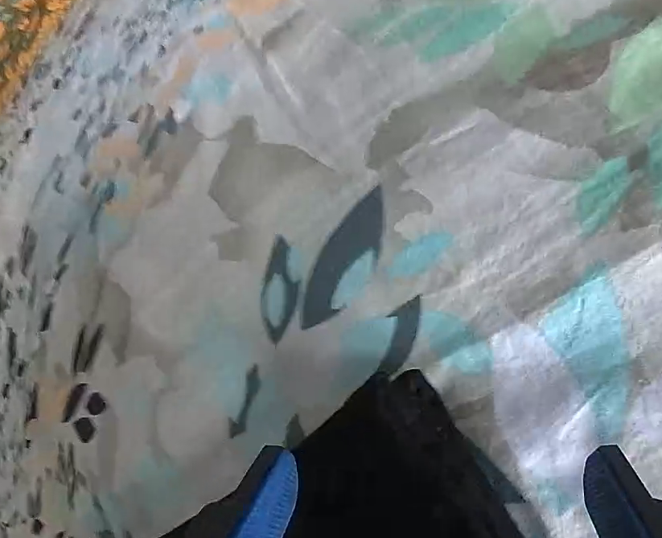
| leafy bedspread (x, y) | (590, 92) |
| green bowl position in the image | Can't see any green bowl |
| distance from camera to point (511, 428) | 130 millimeters |
